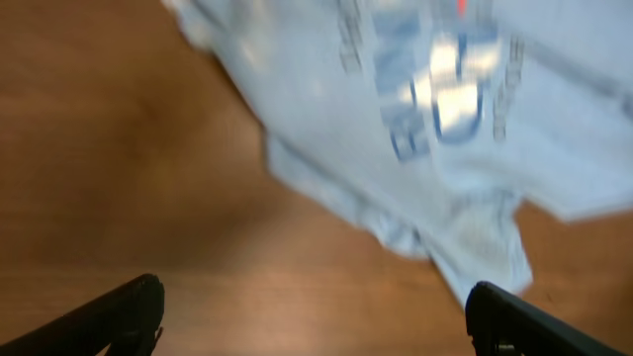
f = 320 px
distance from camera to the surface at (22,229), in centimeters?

approx. 21.2 centimeters

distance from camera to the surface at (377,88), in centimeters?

approx. 25.5 centimeters

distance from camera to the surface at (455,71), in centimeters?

approx. 26.9 centimeters

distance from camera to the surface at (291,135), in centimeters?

approx. 24.4 centimeters

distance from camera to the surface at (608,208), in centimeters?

approx. 33.9 centimeters

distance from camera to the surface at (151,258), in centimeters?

approx. 23.4 centimeters

